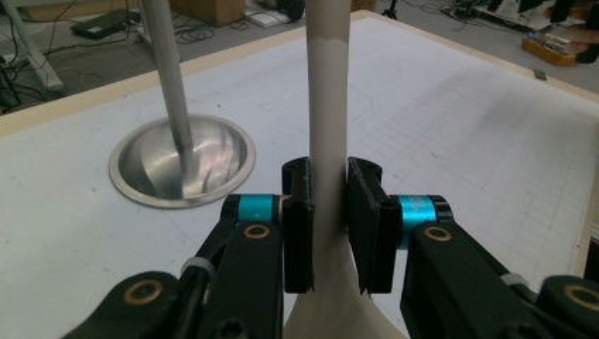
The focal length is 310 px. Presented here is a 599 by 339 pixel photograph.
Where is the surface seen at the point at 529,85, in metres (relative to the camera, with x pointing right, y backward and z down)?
(0.427, -0.566, -0.156)

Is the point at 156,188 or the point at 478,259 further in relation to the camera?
the point at 156,188

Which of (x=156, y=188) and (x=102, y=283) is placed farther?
(x=156, y=188)

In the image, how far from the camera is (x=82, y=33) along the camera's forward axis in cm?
186.1

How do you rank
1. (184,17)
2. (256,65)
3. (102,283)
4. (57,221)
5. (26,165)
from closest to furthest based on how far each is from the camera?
(102,283)
(57,221)
(26,165)
(256,65)
(184,17)

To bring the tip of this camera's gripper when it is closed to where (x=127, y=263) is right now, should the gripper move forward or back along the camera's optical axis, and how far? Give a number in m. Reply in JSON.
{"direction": "forward", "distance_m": 0.126}

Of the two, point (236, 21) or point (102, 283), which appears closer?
point (102, 283)

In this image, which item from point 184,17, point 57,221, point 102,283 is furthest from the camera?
point 184,17

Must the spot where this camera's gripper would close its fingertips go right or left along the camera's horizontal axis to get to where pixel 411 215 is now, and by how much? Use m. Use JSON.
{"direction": "right", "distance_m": 0.019}

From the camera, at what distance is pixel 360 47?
0.60 meters

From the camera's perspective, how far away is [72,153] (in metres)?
0.32

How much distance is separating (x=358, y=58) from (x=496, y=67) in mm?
292

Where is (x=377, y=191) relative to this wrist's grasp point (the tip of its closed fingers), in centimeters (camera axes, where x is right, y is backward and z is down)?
(1.2, 2.9, -0.1)

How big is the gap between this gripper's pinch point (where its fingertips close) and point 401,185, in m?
0.25

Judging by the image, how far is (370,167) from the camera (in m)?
0.10

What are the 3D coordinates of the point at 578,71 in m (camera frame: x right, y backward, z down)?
(2.170, -2.373, -0.764)

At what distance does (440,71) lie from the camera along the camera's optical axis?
1.851 ft

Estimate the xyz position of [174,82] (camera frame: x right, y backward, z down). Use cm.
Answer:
(-10.9, -26.5, -7.5)

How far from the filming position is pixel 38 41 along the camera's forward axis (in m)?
1.77

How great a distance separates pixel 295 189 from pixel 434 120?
41.2cm

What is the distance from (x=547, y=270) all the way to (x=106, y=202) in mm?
409

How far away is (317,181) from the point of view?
107mm

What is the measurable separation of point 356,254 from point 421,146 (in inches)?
13.24

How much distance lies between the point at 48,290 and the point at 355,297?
23.3 centimetres

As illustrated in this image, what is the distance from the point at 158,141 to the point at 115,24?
211.5 centimetres

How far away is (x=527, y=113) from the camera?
488mm

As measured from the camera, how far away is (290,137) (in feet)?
1.23
